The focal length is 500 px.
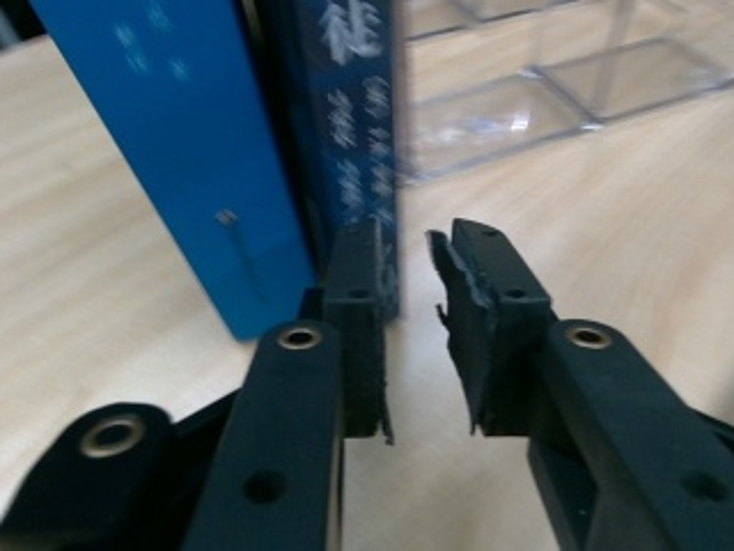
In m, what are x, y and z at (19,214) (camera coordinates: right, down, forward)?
(-0.135, -0.024, 0.197)

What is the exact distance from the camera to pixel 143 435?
2.43 inches

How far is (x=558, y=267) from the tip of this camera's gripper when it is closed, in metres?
0.067

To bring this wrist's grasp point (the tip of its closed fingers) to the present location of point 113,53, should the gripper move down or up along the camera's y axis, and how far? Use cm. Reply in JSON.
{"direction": "up", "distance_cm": 4.4}

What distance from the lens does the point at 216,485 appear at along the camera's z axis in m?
0.052

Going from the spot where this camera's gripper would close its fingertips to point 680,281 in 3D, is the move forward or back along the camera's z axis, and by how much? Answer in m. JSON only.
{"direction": "forward", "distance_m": 0.039}

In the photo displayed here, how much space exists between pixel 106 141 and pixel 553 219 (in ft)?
0.628

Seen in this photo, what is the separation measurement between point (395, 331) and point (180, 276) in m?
0.076

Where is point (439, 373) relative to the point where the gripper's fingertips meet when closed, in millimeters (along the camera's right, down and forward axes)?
(7, 25, 28)

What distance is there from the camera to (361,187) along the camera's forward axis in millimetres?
105

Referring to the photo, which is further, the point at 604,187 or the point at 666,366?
the point at 604,187

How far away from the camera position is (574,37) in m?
0.244

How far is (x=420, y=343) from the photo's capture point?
0.145 meters

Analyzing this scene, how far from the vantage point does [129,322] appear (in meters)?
0.160

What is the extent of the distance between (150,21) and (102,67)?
0.013 m

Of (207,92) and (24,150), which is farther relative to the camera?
(24,150)

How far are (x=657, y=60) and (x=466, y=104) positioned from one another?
0.095 m

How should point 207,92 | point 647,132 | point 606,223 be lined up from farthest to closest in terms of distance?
1. point 647,132
2. point 606,223
3. point 207,92

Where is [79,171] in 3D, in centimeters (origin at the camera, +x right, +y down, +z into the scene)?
(-12.0, -4.4, 21.1)

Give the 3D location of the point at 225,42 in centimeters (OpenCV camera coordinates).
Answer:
(-2.8, -4.6, 10.0)

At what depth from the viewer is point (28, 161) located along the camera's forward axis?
0.718ft

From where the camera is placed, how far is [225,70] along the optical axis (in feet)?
0.336

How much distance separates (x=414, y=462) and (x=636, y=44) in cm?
22.7

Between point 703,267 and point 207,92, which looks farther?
point 703,267

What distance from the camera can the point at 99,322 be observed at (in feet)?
0.527

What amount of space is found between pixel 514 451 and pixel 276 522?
0.296 feet

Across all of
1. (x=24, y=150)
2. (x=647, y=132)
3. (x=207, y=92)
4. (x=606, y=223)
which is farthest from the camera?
(x=24, y=150)
